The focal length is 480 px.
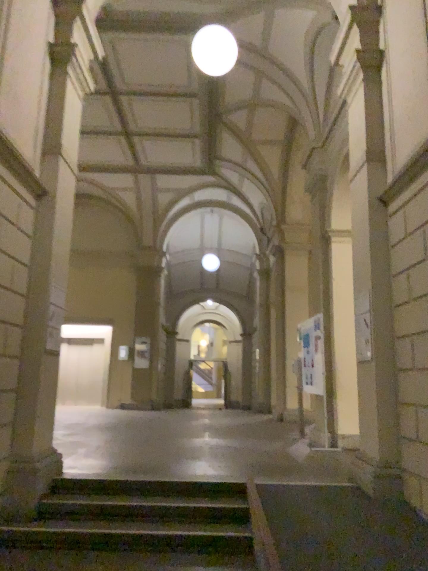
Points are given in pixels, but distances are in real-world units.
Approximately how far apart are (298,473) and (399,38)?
405 centimetres

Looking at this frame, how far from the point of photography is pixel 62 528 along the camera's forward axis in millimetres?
3799

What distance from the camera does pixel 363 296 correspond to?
4805 mm

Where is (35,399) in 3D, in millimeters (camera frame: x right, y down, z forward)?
(-1594, 1077, 4281)

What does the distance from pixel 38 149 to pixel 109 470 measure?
3222 mm

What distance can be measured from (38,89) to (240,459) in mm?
4197

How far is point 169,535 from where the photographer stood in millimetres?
3818

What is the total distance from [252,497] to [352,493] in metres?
0.86

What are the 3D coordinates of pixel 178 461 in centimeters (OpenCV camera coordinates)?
(-36, 188, 493)

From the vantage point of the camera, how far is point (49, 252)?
4.56 m

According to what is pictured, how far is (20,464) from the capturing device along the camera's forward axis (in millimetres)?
4035

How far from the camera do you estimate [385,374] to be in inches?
171

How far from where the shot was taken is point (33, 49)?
4.36m

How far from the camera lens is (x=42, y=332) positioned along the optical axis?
4387 millimetres

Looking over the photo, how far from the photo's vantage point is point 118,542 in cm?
376

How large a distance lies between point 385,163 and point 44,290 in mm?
3429

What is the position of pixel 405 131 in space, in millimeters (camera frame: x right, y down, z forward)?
(1739, -1333, 4301)

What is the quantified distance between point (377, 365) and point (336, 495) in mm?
1204
